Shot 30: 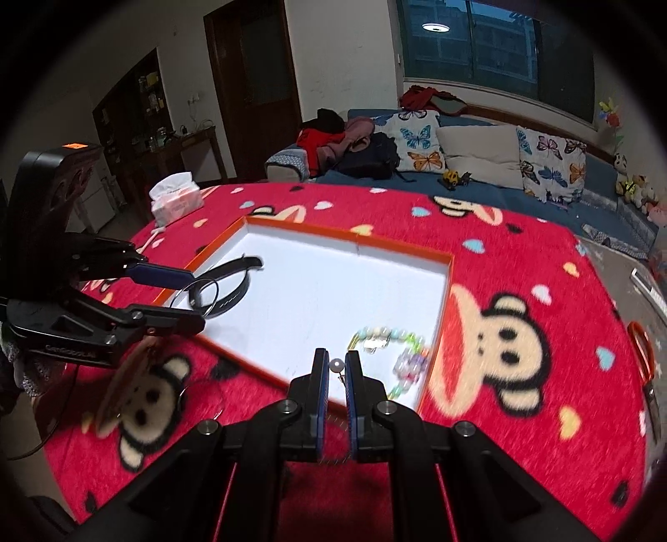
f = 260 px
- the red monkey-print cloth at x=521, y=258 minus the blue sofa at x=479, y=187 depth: -0.96 m
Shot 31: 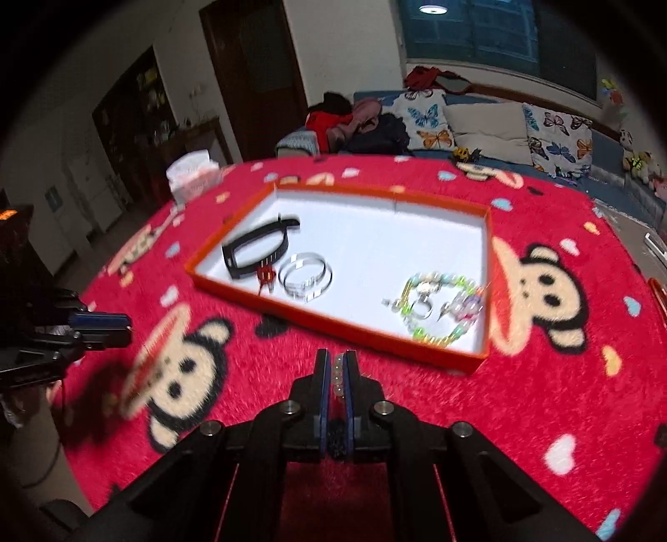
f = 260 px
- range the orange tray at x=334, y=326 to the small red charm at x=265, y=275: 0.11 m
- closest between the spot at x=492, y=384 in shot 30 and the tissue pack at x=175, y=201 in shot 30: The spot at x=492, y=384 in shot 30
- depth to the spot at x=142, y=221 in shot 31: 2.55 m
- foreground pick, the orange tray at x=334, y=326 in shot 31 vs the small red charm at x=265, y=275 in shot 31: The orange tray
